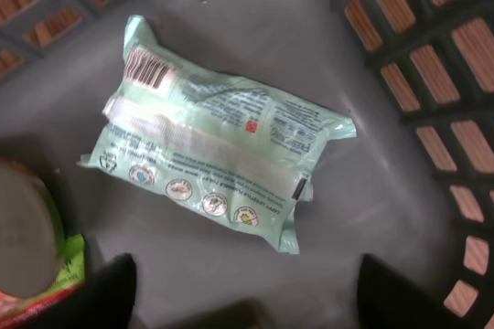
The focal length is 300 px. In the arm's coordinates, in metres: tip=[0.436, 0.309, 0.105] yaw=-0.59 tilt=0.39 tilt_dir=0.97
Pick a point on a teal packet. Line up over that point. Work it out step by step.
Teal packet: at (211, 138)
Going straight down, the gripper lands at: (239, 228)
Offset right in the image ≈ -0.015 m
Offset up in the image ≈ 0.043 m
Image right, in the arm's axes = (cos(yaw), sin(yaw)) = (cos(-0.59), sin(-0.59)) = (0.831, -0.556)
Image up, in the arm's axes = (-sin(yaw), cos(yaw)) = (0.556, 0.831)
Move = offset right × image right + offset up × image up = -0.015 × (0.831, -0.556) + 0.043 × (0.556, 0.831) = (0.011, 0.044) m
Target = tip + move = (0.436, 0.309) + (0.011, 0.044) = (0.447, 0.353) m
Distance to move = √(0.011² + 0.044²) = 0.045 m
Lined up before the move (within 0.02 m)? 0.045 ≥ 0.02, so no
